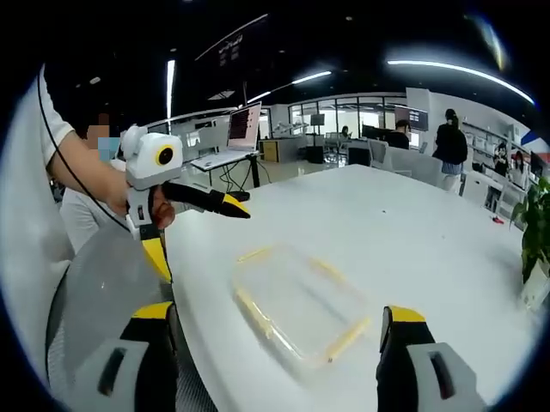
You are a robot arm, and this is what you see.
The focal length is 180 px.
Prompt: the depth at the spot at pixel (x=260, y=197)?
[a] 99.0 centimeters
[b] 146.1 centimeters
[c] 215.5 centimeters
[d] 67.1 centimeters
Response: [d] 67.1 centimeters

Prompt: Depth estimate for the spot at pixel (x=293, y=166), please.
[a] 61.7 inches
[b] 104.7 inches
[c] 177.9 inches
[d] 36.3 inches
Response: [c] 177.9 inches

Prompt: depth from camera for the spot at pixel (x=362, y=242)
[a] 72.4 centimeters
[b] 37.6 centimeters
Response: [b] 37.6 centimeters

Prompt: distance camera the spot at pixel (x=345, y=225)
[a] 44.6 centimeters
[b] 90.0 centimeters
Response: [a] 44.6 centimeters

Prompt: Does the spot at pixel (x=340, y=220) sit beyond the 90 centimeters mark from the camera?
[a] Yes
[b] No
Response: [b] No

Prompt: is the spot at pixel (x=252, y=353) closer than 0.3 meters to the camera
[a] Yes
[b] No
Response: [a] Yes

